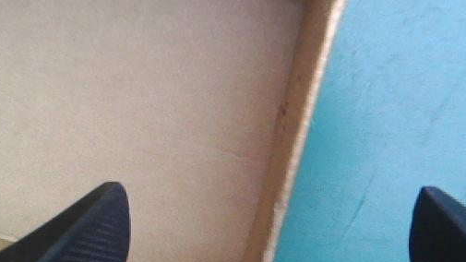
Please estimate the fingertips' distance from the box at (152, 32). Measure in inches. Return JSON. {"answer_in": 6.3}
